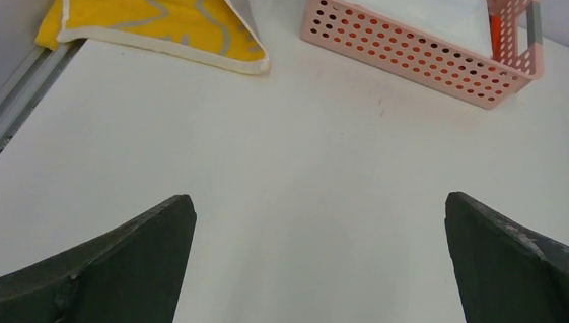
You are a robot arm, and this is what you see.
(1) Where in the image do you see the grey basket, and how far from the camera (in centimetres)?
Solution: This image doesn't seem to have a grey basket in it.
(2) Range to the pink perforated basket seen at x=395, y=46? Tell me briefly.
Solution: The pink perforated basket seen at x=395, y=46 has a depth from the camera of 49.9 centimetres.
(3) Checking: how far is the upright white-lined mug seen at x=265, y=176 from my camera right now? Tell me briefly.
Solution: This photo doesn't show any upright white-lined mug.
